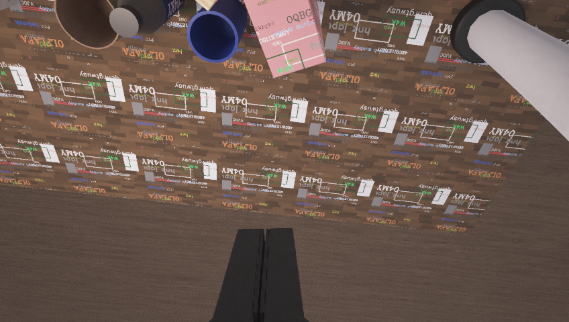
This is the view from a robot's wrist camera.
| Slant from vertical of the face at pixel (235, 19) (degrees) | 0 |
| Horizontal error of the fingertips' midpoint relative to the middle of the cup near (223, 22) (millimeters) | 95 |
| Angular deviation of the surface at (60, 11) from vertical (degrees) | 0 |
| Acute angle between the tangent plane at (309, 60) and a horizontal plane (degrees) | 0 |
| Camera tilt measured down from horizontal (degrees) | 53 |
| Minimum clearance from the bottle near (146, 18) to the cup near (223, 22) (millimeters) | 27 |
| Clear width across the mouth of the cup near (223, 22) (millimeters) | 55 |
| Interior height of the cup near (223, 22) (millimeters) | 84 |
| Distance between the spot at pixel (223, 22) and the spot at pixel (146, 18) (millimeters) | 135 |
